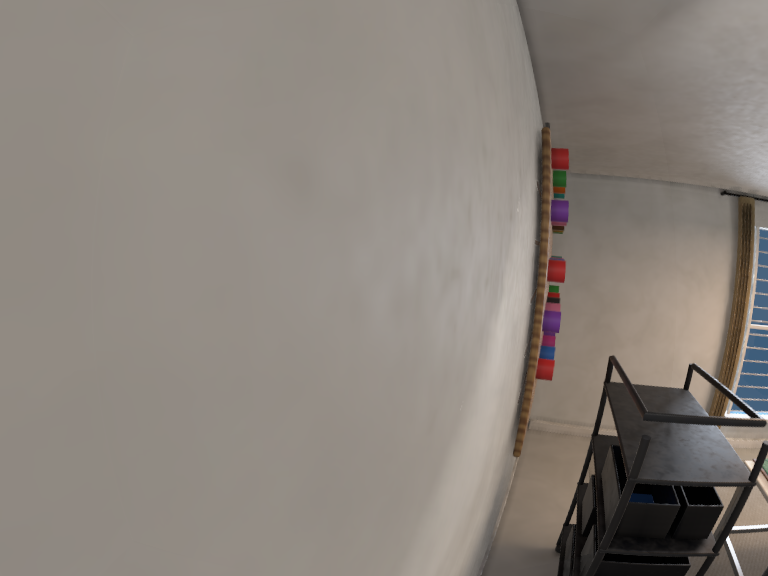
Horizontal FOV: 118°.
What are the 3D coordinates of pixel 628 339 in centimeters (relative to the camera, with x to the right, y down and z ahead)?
(242.2, 51.0, 312.2)

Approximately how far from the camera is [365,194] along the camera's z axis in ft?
0.57

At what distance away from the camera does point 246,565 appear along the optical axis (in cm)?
11.3

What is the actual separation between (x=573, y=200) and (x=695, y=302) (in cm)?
164.1

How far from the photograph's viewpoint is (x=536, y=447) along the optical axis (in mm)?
3214

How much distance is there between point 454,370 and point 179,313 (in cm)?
31.5

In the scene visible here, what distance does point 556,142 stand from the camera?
232.4cm

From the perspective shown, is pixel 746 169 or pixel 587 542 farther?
pixel 746 169

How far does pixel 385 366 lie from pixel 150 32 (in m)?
0.20

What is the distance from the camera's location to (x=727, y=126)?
1268 mm

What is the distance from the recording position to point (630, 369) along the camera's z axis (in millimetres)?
3127

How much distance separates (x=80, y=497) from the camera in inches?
2.36

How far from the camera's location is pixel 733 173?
1.97m

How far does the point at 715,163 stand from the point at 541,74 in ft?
6.17

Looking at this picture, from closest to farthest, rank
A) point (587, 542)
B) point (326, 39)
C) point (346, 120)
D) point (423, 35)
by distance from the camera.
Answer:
point (326, 39)
point (346, 120)
point (423, 35)
point (587, 542)

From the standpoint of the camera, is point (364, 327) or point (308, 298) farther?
point (364, 327)

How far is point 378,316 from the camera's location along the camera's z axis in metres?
0.20

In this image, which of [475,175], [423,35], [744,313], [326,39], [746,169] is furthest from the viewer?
[744,313]

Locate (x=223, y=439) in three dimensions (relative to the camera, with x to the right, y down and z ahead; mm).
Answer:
(-52, 49, 106)

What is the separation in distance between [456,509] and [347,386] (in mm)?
476

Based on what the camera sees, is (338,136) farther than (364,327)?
No

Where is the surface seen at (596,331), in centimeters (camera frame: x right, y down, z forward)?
(210.7, 43.1, 327.0)

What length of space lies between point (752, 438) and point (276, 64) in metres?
5.03
